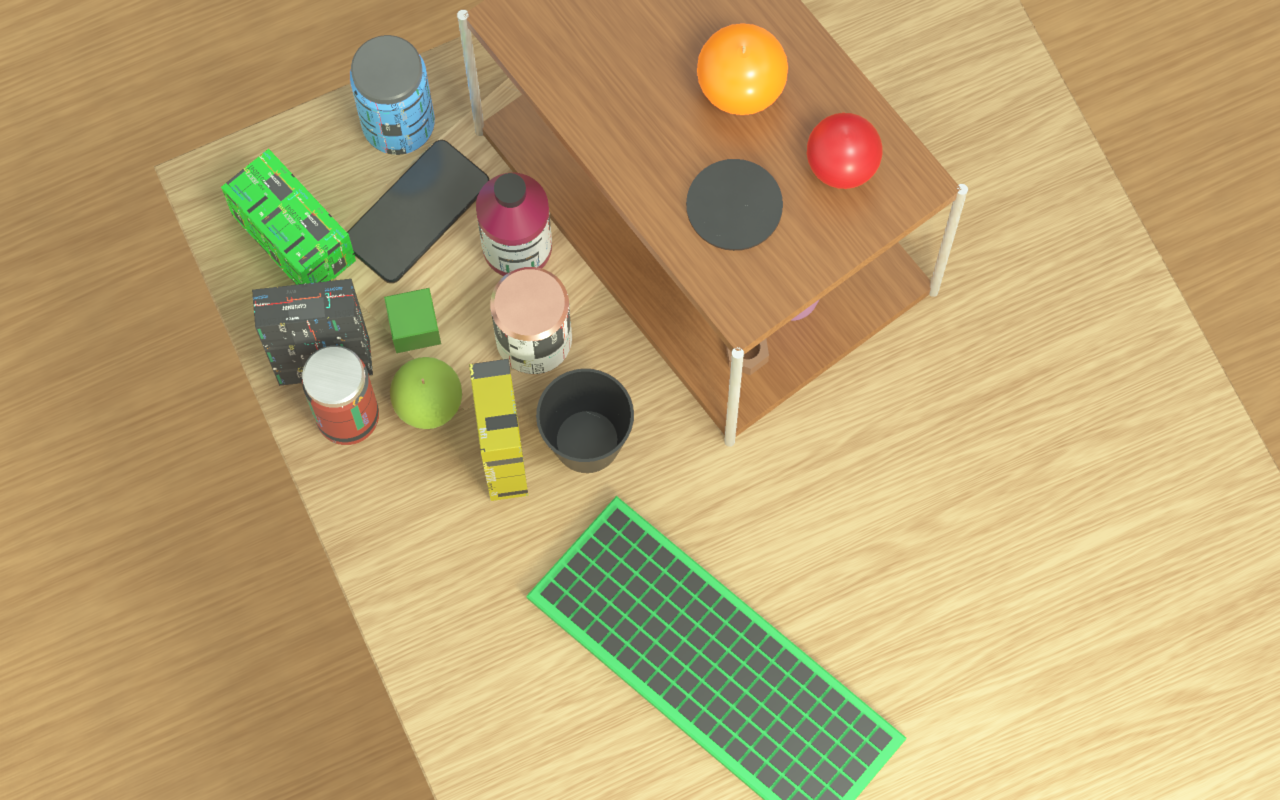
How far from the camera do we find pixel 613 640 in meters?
2.671

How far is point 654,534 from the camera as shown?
2.705m

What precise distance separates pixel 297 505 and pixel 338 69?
0.576 meters

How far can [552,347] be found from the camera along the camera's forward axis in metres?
2.703

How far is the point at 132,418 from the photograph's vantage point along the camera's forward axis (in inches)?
137.49

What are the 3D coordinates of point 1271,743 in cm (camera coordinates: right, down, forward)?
(58.9, 32.1, 265.7)

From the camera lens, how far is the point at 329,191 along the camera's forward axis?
282.5 cm

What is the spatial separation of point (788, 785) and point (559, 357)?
46.6 cm

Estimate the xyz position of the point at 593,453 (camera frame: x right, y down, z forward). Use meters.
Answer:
(-0.045, 0.051, 2.739)

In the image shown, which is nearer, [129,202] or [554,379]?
[554,379]

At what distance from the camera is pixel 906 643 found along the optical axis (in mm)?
2687

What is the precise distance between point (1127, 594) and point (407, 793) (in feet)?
3.357

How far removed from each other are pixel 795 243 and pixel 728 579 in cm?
36.7

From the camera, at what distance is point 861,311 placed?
9.076ft

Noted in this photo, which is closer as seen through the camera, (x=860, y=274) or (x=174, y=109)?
(x=860, y=274)

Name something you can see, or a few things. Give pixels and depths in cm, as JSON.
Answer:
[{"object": "jar", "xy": [340, 395], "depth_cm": 262.2}, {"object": "box", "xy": [498, 429], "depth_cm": 257.6}]

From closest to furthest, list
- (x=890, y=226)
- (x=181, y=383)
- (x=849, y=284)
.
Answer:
(x=890, y=226), (x=849, y=284), (x=181, y=383)

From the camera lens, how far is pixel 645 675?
2.661 m
